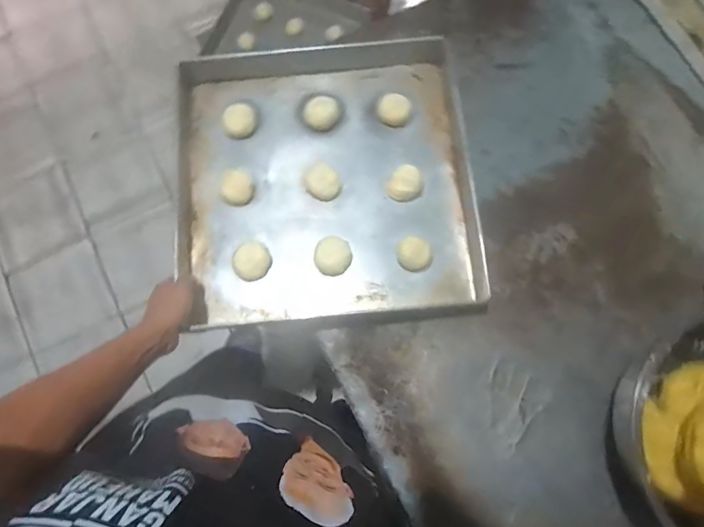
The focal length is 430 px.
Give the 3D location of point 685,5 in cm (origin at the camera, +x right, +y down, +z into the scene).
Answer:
(132.5, -102.9, 172.3)

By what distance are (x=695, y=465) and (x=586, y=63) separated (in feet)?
2.21

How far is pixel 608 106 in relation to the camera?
2.576 ft

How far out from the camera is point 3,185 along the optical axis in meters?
1.55

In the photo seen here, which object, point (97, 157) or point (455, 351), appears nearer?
point (455, 351)

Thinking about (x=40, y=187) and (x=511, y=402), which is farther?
(x=40, y=187)

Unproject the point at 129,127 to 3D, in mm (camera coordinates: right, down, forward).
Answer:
(-839, -516, 1637)

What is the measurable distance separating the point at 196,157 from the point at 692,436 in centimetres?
83.9

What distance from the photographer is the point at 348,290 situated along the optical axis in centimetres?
70.6

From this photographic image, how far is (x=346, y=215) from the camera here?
740mm

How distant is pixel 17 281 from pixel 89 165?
0.47m

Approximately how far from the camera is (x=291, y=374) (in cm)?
67.2

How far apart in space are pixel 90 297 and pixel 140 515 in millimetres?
1458

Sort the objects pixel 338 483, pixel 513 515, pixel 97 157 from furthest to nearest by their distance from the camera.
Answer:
pixel 97 157 → pixel 513 515 → pixel 338 483

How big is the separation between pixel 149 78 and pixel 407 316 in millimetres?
1526

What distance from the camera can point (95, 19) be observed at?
1707 mm

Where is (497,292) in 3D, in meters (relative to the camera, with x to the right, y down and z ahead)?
(0.234, 0.046, 0.696)

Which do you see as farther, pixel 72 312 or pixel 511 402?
pixel 72 312

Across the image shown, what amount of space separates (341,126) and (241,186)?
20.4 centimetres

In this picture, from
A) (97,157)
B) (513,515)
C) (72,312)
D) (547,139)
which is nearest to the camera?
(513,515)

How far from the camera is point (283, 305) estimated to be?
705 mm

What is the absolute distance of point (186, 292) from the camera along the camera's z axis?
60.7 cm

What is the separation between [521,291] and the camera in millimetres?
699
